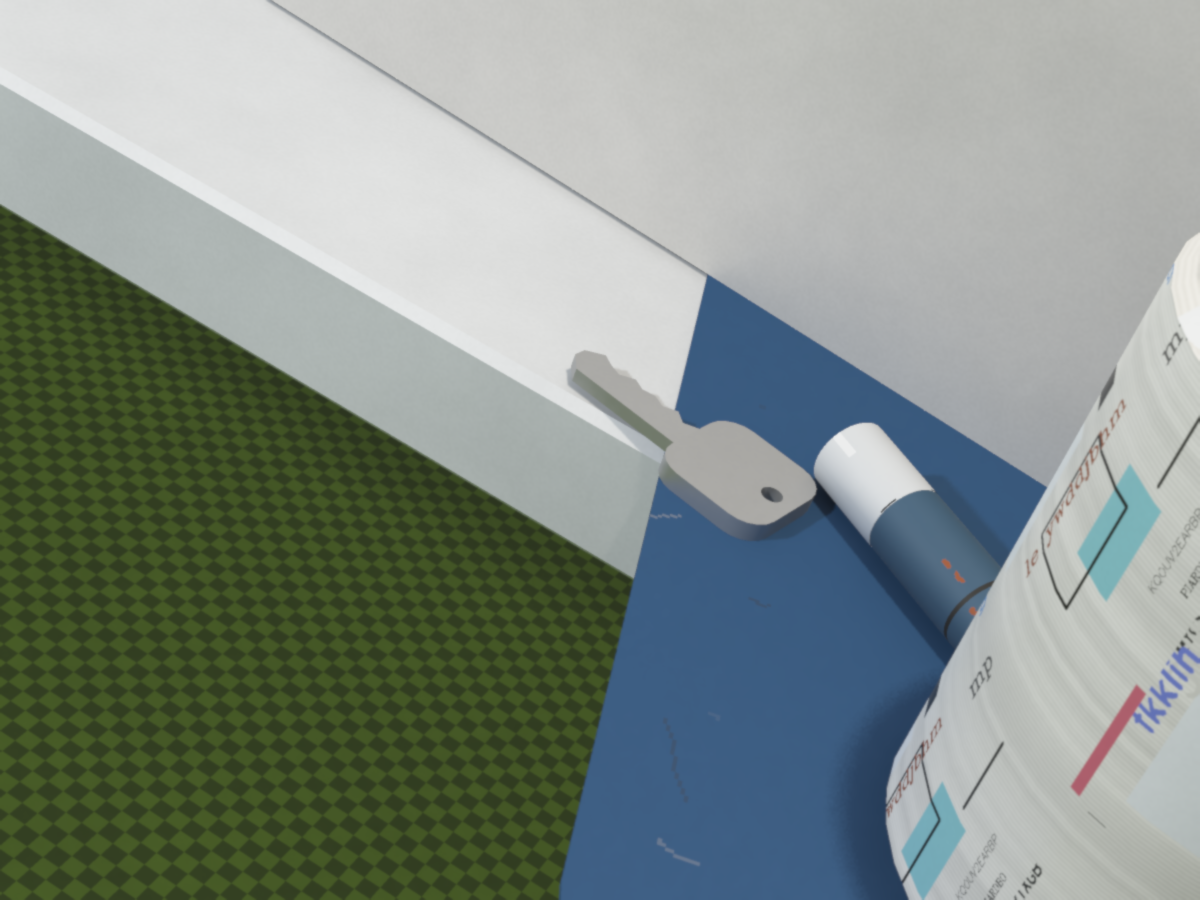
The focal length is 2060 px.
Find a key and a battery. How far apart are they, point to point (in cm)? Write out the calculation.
Key: at (706, 457), depth: about 35.1 cm
Battery: at (908, 526), depth: about 34.0 cm
Offset across the image: about 3.5 cm
Depth offset = 35.1 - 34.0 = 1.1 cm
Distance = sqrt(offset across the image^2 + depth offset^2) = sqrt(3.5^2 + 1.1^2) = 3.7 cm
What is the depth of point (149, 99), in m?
0.40
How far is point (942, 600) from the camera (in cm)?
33.2
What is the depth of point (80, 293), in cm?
148.8
